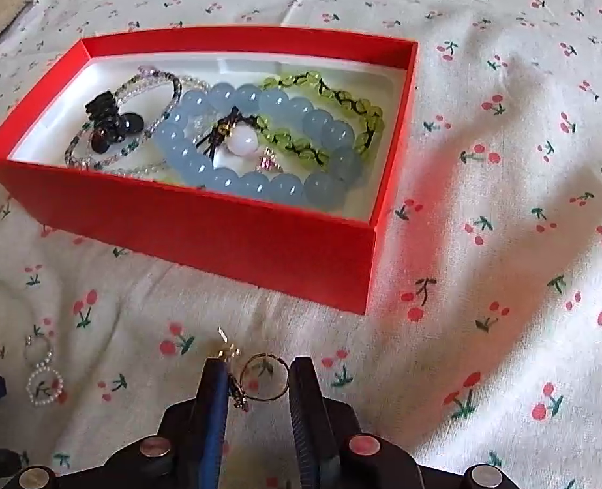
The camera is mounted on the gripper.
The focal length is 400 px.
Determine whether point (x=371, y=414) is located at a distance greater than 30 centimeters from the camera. no
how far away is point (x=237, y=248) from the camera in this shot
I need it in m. around 0.129 meters
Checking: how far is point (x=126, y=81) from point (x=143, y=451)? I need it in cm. around 16.6 centimeters
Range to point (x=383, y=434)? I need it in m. around 0.117 meters
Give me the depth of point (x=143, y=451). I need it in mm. around 72 millimeters
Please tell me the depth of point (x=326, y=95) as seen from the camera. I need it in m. around 0.149 meters
